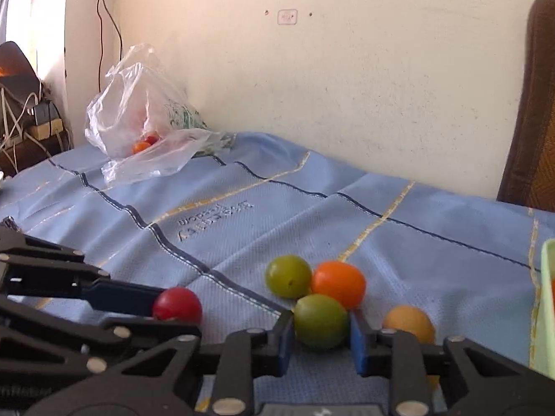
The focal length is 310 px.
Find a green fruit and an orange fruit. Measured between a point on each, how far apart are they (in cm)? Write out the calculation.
Green fruit: at (288, 276), depth ≈ 17.8 cm
Orange fruit: at (338, 283), depth ≈ 17.4 cm
Gap across the image ≈ 2.9 cm
Depth gap = 17.8 − 17.4 = 0.4 cm
Total distance = √(gap across the image² + depth gap²) = √(2.9² + 0.4²) = 2.9 cm
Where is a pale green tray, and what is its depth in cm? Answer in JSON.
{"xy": [548, 310], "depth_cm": 11.6}
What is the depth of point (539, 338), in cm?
14.0
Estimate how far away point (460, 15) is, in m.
0.25
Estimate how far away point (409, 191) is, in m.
0.35
